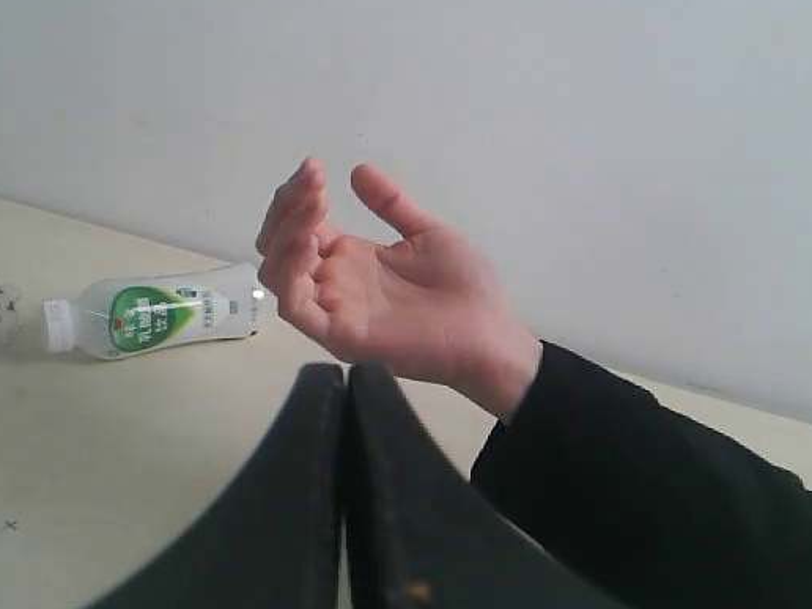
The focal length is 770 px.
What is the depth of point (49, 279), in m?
0.735
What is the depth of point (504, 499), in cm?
30.5
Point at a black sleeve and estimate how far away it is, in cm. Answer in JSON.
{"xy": [658, 485], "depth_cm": 28.6}
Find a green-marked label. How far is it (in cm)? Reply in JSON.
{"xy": [156, 313], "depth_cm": 62.3}
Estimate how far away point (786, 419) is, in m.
0.670
